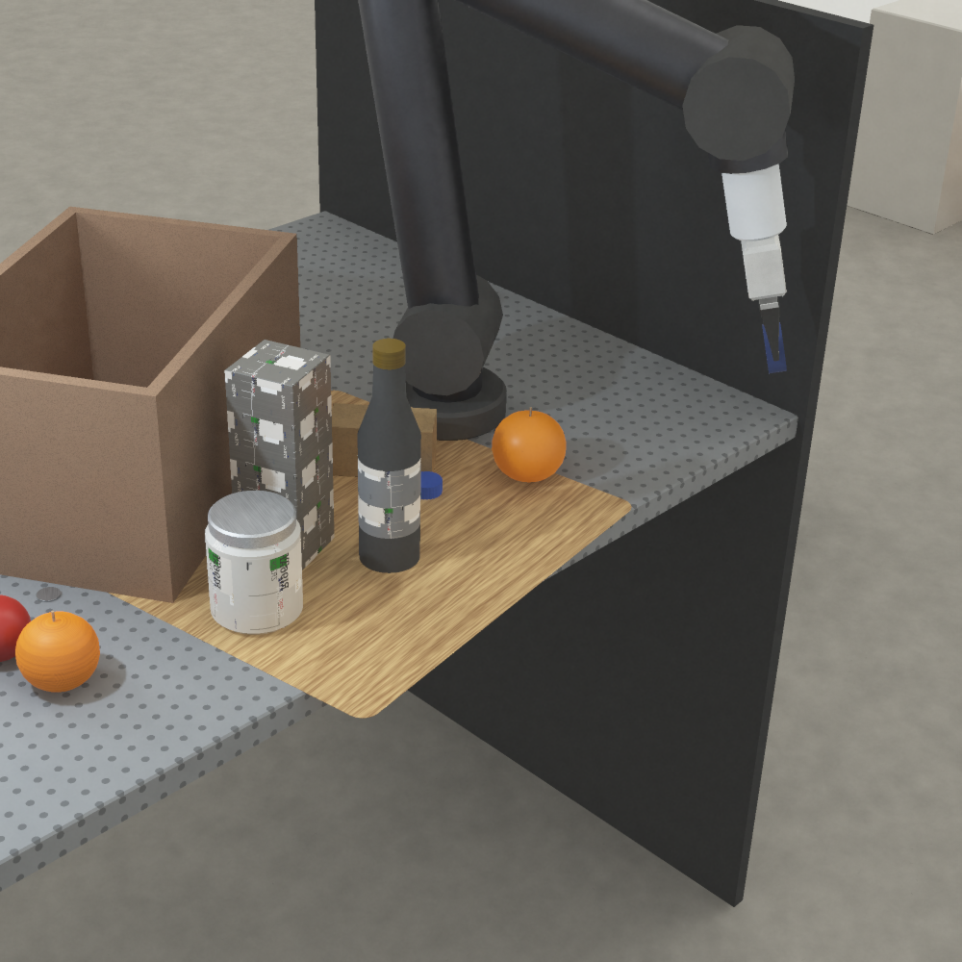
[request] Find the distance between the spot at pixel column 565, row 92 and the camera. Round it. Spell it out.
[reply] One hundred ninety-eight centimetres
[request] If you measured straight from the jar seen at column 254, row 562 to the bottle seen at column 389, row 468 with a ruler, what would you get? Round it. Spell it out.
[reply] Sixteen centimetres
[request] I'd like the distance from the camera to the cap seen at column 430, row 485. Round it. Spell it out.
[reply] One hundred seventy-two centimetres
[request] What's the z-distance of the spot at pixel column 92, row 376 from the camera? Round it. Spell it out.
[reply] One hundred ninety centimetres
